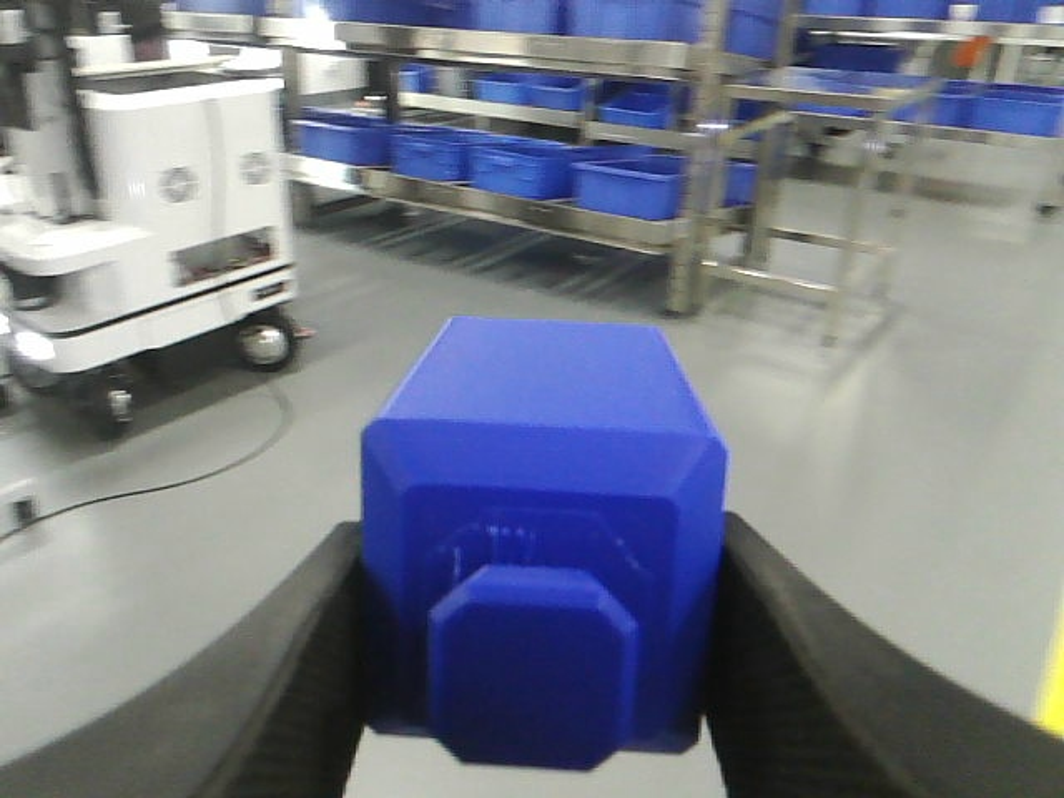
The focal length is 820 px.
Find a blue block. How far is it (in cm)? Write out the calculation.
Location: (541, 501)
Opposite edges: (362, 536), (722, 552)
Size in the image = √((722 - 362)² + (552 - 536)²) = 360 px
Real size ≈ 4.8 cm
Distance = focal length · real size / size in the image = 820 · 4.8 / 360 = 10.9 cm
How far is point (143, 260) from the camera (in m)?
2.082
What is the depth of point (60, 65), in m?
1.895
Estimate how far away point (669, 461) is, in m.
0.106
